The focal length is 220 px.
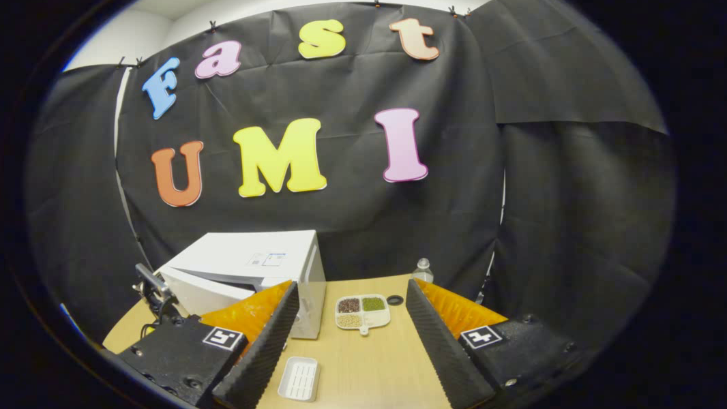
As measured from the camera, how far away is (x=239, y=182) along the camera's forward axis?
0.750 metres

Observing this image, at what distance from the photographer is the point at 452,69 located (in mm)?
670

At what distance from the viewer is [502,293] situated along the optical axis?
2.644 feet

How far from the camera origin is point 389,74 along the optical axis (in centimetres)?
68.3

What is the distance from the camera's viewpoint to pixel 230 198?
2.494 ft

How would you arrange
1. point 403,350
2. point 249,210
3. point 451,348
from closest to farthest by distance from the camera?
point 451,348, point 403,350, point 249,210

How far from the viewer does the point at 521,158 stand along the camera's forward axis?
671mm

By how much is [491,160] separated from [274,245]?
0.878 meters

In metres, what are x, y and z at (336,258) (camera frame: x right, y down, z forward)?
(-0.106, 0.245, 0.851)

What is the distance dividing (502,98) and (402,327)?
1002mm

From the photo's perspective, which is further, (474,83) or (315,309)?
(474,83)

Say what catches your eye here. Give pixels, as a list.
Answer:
- small black ring (395, 300)

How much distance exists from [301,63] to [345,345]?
1070 mm

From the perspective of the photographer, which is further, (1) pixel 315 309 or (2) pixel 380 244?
(2) pixel 380 244

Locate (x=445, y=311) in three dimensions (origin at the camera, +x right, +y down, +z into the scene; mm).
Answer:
(46, 66, 99)

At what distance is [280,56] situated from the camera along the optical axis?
2.068ft

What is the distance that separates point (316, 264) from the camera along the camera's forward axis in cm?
59.2

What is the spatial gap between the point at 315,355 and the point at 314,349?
23 millimetres
